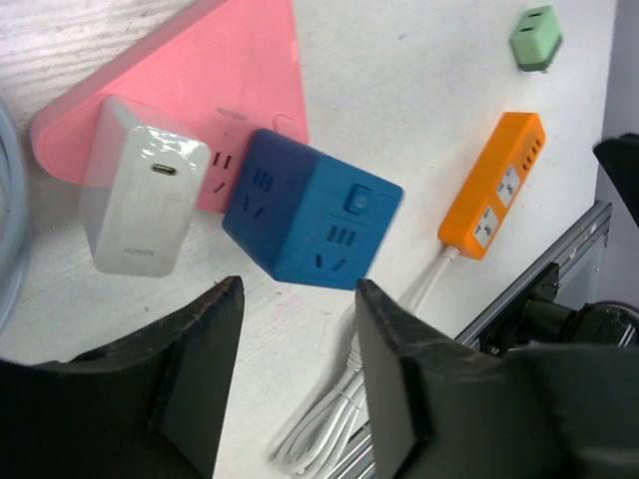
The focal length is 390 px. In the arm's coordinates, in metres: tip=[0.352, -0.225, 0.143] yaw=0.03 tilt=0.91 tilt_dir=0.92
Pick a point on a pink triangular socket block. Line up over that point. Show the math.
Pink triangular socket block: pixel (218, 69)
Where the gripper would land: (261, 271)
Error right in the image ≈ 0.002 m
Error up in the image ≈ 0.088 m
Image right, in the arm's axes = (cos(yaw), sin(yaw)) = (cos(0.03), sin(0.03)) = (1.000, 0.030)
Image up, in the arm's axes = (-sin(yaw), cos(yaw)) = (-0.030, 1.000)
Move = error right * image right + error up * image up = 0.002 * (1.000, 0.030) + 0.088 * (-0.030, 1.000) = (-0.001, 0.088) m
Target = tip + move = (0.352, -0.225) + (-0.001, 0.088) = (0.351, -0.137) m
Distance to move = sqrt((-0.001)^2 + 0.088^2) = 0.088 m
Already lined up (within 0.02 m)? 0.088 >= 0.02, so no
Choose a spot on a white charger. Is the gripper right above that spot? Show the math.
White charger: pixel (147, 167)
Where the gripper would land: (261, 271)
Error right in the image ≈ -0.045 m
Error up in the image ≈ 0.045 m
Image right, in the arm's axes = (cos(yaw), sin(yaw)) = (cos(0.03), sin(0.03)) = (1.000, 0.030)
Image up, in the arm's axes = (-sin(yaw), cos(yaw)) = (-0.030, 1.000)
Move = error right * image right + error up * image up = -0.045 * (1.000, 0.030) + 0.045 * (-0.030, 1.000) = (-0.046, 0.044) m
Target = tip + move = (0.352, -0.225) + (-0.046, 0.044) = (0.306, -0.181) m
Distance to move = sqrt((-0.046)^2 + 0.044^2) = 0.064 m
Lined up (within 0.02 m)? 0.064 >= 0.02, so no
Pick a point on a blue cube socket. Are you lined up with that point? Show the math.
Blue cube socket: pixel (310, 215)
Where the gripper would land: (261, 271)
Error right in the image ≈ 0.019 m
Error up in the image ≈ 0.024 m
Image right, in the arm's axes = (cos(yaw), sin(yaw)) = (cos(0.03), sin(0.03)) = (1.000, 0.030)
Image up, in the arm's axes = (-sin(yaw), cos(yaw)) = (-0.030, 1.000)
Move = error right * image right + error up * image up = 0.019 * (1.000, 0.030) + 0.024 * (-0.030, 1.000) = (0.018, 0.025) m
Target = tip + move = (0.352, -0.225) + (0.018, 0.025) = (0.370, -0.200) m
Distance to move = sqrt(0.018^2 + 0.025^2) = 0.031 m
Lined up (within 0.02 m)? 0.031 >= 0.02, so no
